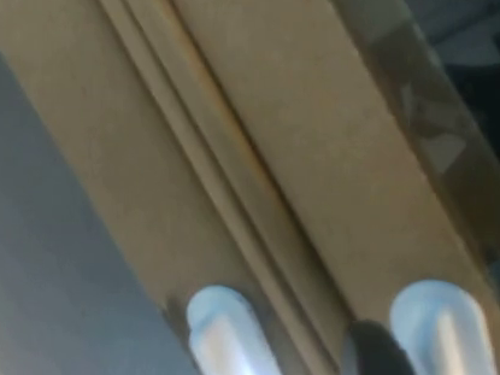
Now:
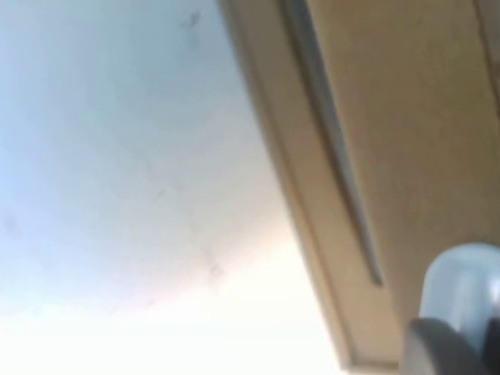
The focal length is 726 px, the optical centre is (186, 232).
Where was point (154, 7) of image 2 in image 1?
out of view
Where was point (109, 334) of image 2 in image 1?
out of view
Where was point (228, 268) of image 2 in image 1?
out of view
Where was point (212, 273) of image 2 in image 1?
out of view
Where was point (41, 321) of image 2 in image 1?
out of view
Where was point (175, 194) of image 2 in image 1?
out of view
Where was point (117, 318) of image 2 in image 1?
out of view
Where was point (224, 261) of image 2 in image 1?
out of view
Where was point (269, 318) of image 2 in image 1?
out of view
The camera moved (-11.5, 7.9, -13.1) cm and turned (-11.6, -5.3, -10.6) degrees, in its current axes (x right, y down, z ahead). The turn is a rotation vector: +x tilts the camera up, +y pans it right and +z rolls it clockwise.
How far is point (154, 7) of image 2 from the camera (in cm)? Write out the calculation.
Match in image 1: out of view, so can't triangulate
Depth ≈ 32.7 cm
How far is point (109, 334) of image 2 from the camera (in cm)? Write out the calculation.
Match in image 1: out of view, so can't triangulate
Depth ≈ 29.0 cm
